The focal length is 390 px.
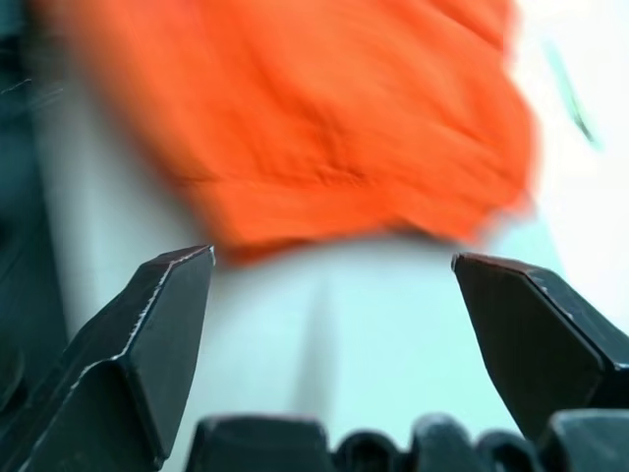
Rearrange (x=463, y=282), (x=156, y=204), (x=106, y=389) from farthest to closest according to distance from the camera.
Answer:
(x=156, y=204) → (x=463, y=282) → (x=106, y=389)

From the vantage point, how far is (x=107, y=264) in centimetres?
13.4

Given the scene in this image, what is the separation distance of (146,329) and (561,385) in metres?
0.068

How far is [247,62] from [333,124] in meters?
0.044

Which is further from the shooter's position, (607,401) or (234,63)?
(234,63)

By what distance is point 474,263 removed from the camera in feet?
0.304

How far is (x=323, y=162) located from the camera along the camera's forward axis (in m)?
0.165

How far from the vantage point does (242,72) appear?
0.516 ft

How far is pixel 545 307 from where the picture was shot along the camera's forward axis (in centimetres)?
6.6

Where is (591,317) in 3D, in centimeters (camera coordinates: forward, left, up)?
(6.3, -4.6, -1.4)

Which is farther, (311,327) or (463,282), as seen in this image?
(311,327)

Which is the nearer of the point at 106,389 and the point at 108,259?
the point at 106,389

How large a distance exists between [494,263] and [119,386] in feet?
0.246

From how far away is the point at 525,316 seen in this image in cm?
7.1

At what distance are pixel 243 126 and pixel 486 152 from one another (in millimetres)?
172

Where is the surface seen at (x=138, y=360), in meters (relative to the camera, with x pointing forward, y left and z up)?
(0.057, 0.026, -0.019)

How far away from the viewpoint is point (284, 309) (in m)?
0.155

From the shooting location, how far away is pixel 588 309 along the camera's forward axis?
0.213 feet

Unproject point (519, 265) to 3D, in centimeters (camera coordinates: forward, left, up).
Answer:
(7.9, -4.3, -0.6)

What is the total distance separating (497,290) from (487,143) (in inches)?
7.95

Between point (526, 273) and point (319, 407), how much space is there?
10.7 cm

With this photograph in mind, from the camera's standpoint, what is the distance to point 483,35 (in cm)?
30.2

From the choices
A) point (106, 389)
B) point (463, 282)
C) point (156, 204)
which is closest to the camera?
point (106, 389)
